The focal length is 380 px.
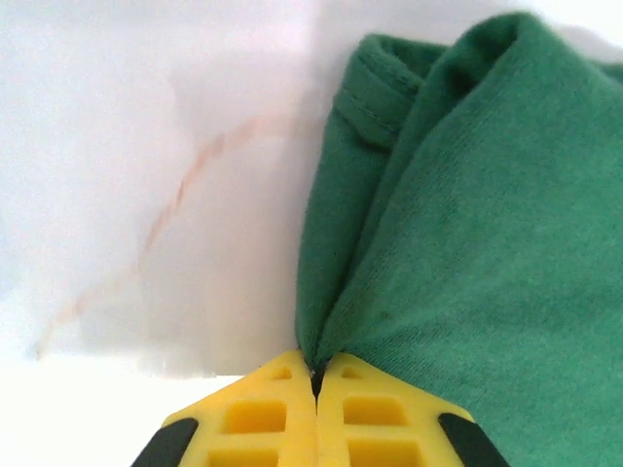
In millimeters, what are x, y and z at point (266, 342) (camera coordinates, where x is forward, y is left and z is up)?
(94, 11, -27)

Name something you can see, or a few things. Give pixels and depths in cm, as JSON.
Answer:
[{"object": "green cloth", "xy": [477, 224], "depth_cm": 8.4}]

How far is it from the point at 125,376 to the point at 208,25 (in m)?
0.08

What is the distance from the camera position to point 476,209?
3.27 inches

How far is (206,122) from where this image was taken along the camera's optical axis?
0.08 m

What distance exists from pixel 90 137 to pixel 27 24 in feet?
0.07

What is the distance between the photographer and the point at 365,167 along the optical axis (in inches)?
3.24

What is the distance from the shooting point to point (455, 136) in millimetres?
78

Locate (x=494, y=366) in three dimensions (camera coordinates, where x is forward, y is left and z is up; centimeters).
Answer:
(9.9, -4.7, -3.5)

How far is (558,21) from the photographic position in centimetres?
8.1

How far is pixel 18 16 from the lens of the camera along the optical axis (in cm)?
6.6

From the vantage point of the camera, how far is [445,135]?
0.257 ft

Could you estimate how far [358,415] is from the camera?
72mm

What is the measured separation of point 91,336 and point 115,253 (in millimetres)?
21

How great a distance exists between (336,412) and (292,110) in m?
0.06
